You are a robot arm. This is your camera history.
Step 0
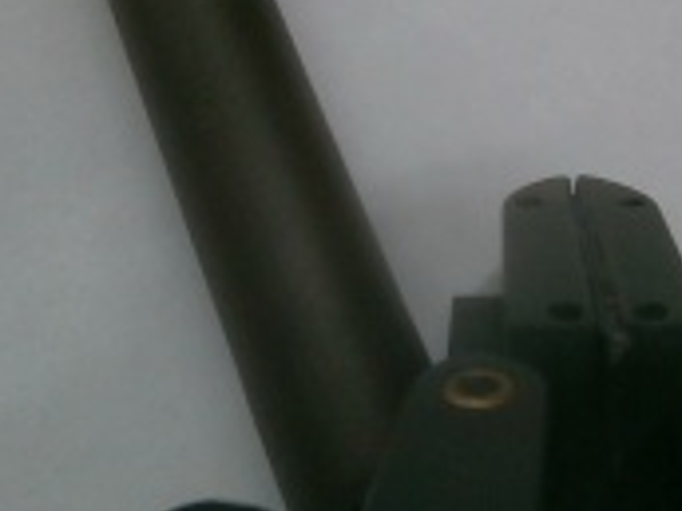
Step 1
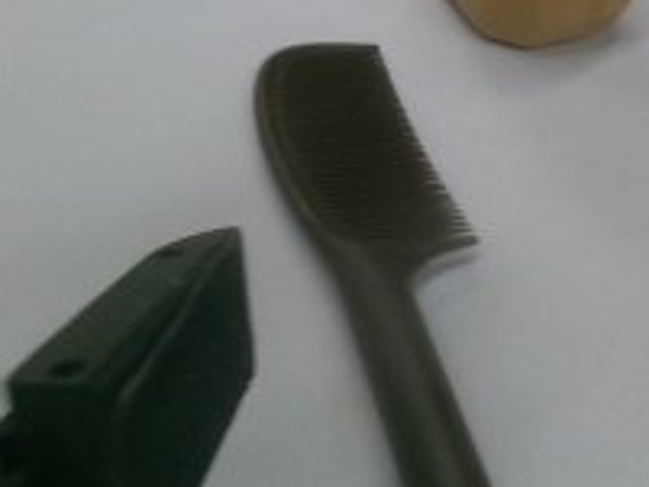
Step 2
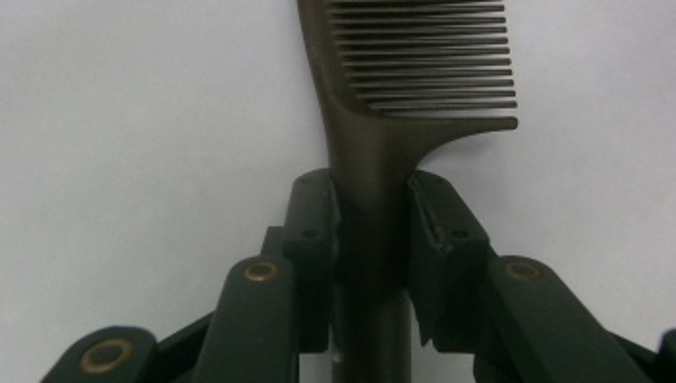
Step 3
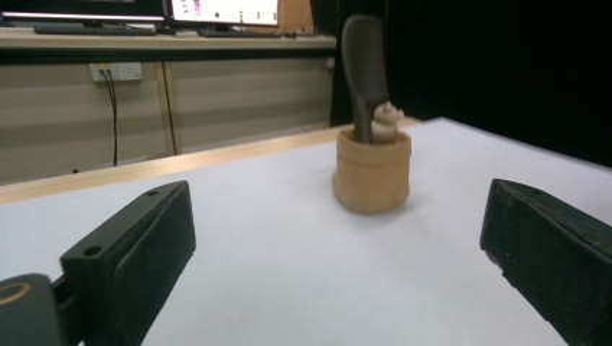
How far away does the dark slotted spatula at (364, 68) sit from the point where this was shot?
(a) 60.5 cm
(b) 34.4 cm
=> (b)
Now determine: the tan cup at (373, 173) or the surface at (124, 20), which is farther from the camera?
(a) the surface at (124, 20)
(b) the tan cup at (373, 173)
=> (a)
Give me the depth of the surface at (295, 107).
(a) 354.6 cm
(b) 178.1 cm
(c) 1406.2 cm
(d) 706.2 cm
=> (b)
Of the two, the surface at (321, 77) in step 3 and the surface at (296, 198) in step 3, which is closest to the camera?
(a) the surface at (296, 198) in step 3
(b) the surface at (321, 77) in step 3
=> (a)
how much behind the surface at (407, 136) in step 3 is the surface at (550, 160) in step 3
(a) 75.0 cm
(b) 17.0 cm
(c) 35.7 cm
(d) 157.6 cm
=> (b)
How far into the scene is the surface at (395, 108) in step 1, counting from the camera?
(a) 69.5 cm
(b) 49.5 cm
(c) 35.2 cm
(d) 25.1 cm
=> (d)
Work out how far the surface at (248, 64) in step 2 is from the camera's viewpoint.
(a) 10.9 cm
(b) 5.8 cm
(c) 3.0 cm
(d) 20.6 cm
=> (a)
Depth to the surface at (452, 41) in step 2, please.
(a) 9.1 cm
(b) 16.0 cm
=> (a)
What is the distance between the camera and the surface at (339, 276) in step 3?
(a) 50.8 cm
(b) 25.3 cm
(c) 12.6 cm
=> (b)
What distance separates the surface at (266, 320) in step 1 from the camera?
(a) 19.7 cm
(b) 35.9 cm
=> (a)
